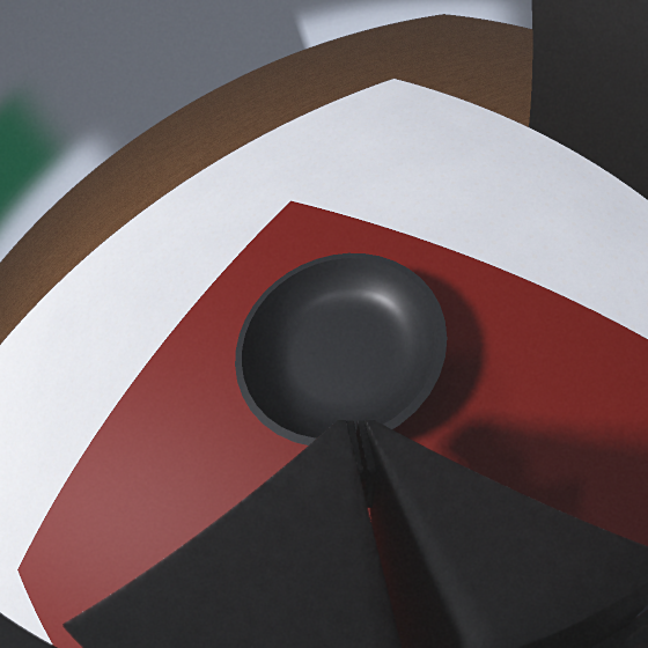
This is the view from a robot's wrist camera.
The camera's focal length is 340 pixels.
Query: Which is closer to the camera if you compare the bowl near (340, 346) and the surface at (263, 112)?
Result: the bowl near (340, 346)
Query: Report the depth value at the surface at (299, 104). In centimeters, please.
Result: 210.3 centimeters
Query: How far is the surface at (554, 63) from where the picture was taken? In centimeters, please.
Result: 31.2 centimeters
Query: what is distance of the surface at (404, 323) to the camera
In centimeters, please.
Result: 13.2 centimeters
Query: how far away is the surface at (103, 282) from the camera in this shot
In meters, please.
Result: 0.229 meters
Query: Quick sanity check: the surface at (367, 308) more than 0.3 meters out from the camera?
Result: no
